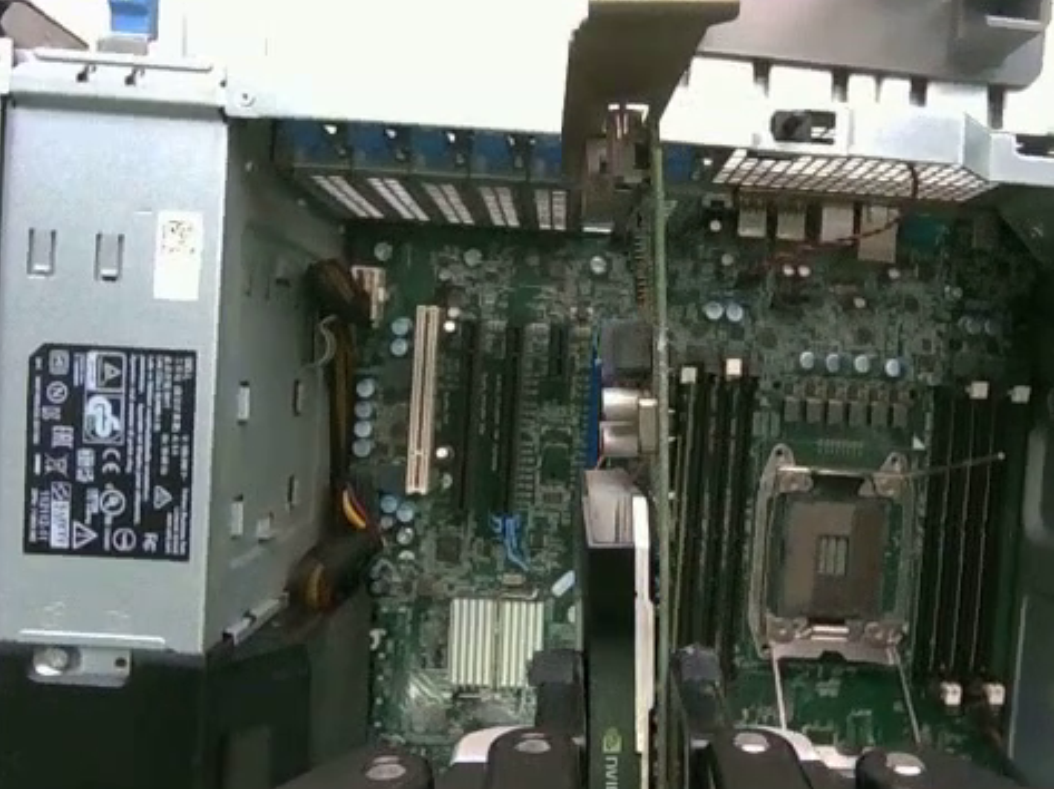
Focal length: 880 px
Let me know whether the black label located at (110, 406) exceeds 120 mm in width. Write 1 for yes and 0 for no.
0

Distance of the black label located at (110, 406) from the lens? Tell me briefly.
I'd say 263 mm.

